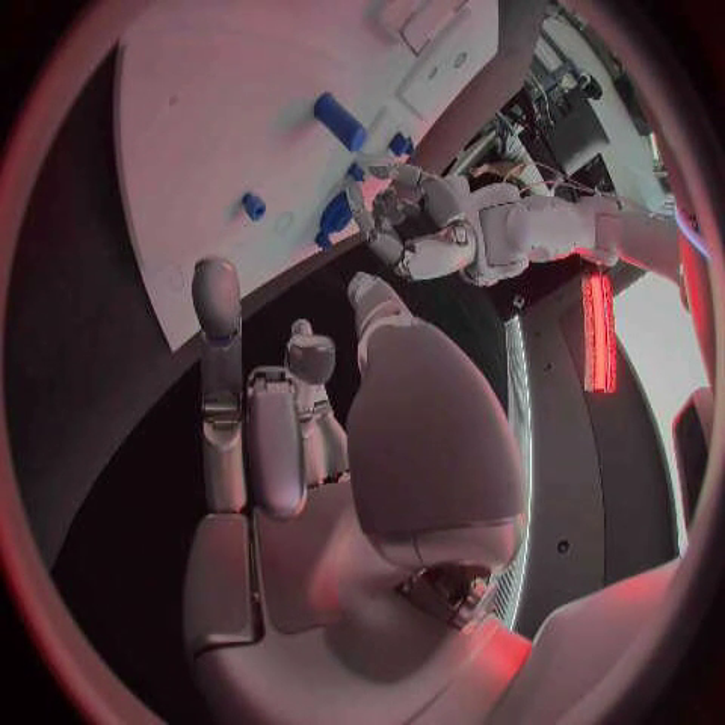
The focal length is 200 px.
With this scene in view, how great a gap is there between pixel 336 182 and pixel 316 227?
6.8cm

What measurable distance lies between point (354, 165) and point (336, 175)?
28mm

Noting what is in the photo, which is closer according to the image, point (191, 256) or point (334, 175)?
point (191, 256)

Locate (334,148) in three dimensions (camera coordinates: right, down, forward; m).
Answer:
(-0.020, -0.154, 0.144)

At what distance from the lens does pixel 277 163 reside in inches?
4.42

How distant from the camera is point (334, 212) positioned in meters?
0.238

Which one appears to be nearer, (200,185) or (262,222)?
(200,185)

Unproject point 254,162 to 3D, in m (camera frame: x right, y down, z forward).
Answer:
(-0.065, -0.101, 0.096)

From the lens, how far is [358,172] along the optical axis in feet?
0.657

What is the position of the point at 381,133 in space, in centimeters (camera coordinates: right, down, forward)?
(2.8, -20.5, 17.2)

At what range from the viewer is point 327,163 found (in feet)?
0.517

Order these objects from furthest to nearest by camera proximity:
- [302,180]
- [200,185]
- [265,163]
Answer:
[302,180] → [265,163] → [200,185]

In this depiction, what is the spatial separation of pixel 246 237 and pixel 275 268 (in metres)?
0.100

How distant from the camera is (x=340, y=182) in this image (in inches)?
8.08

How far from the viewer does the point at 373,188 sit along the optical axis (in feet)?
0.947

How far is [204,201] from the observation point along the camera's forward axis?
88 millimetres

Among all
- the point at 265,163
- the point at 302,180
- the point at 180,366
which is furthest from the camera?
the point at 180,366

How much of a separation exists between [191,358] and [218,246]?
0.567 feet

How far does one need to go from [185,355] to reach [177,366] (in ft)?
0.050

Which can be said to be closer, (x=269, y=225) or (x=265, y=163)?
(x=265, y=163)

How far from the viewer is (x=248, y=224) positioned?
0.458ft

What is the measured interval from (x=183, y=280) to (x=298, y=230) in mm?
145

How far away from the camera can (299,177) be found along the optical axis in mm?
145
